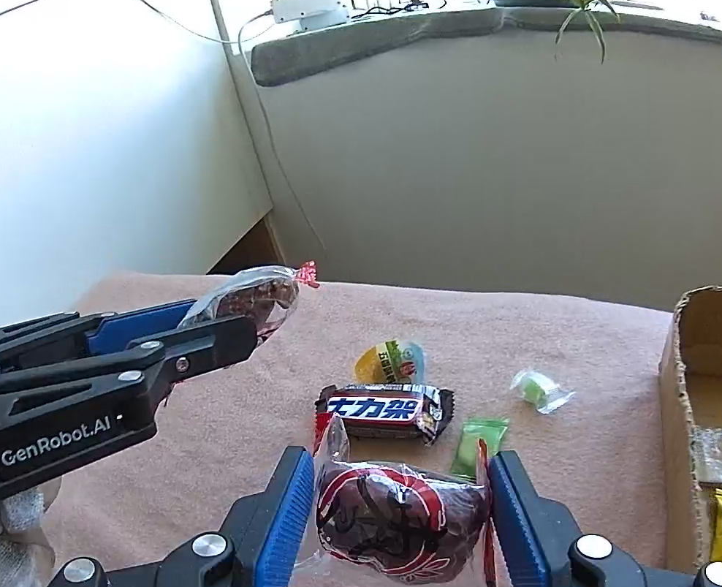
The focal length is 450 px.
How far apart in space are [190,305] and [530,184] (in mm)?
586

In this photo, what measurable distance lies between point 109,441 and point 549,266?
0.73 metres

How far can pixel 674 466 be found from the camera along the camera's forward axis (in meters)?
0.15

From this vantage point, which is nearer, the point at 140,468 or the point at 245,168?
the point at 140,468

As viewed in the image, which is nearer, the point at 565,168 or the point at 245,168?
the point at 565,168

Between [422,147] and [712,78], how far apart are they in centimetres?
45.8

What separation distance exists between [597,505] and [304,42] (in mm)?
719

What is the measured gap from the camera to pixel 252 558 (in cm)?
7.0

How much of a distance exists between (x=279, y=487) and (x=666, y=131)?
665 mm

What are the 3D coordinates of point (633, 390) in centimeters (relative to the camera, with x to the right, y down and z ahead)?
(15.8, 5.3, 22.4)

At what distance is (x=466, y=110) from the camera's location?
61.6 cm

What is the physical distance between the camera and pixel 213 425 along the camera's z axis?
0.28 m

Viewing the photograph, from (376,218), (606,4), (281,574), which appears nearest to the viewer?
(281,574)

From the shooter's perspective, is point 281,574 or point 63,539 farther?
point 63,539

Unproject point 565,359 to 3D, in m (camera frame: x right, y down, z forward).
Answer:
(0.126, 0.039, 0.257)

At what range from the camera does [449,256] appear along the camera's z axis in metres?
0.79

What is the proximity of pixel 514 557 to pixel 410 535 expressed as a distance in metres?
0.03

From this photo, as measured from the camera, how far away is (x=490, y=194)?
2.235 ft

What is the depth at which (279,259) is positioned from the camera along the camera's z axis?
0.95m

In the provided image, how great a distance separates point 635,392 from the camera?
0.22 m

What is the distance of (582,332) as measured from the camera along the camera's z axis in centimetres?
26.9

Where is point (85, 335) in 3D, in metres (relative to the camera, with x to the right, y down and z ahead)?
(-0.119, 0.014, 0.167)

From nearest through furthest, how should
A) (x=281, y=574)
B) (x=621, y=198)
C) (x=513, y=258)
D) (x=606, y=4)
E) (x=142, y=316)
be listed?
1. (x=281, y=574)
2. (x=142, y=316)
3. (x=606, y=4)
4. (x=621, y=198)
5. (x=513, y=258)
